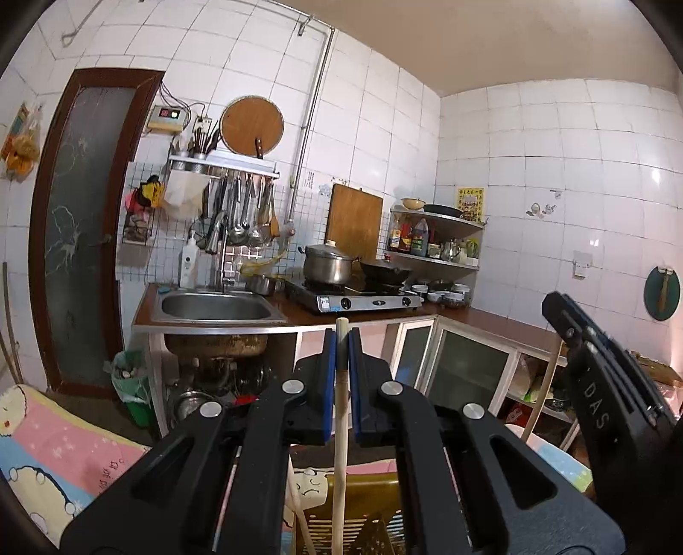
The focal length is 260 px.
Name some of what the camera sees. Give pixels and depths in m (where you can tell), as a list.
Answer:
- pale wooden chopstick [339, 448]
- brown door [81, 230]
- sink counter [218, 307]: 1.024 m
- yellow perforated utensil holder [367, 512]
- pot [328, 266]: 1.246 m

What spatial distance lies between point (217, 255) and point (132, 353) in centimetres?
71.2

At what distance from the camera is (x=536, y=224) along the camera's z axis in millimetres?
1494

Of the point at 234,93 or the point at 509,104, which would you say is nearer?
the point at 234,93

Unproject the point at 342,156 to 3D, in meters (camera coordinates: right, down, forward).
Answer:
(0.009, -0.767, 1.639)

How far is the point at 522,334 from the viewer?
49.44 inches

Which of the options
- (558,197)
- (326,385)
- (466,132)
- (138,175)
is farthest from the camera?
(466,132)

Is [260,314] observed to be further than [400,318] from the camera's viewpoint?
No

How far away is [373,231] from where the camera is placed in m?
1.86

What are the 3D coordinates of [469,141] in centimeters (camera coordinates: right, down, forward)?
(113.8, -115.1, 193.4)

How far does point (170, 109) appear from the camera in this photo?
3.100 ft

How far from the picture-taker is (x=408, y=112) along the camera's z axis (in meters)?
1.92

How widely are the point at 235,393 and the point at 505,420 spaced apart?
1558 mm

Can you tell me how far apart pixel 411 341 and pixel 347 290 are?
49.3cm

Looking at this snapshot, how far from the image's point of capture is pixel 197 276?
4.019 feet

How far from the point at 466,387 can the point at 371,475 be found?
1.46 meters

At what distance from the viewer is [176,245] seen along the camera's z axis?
1.16m

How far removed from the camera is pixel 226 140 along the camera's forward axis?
118.0cm
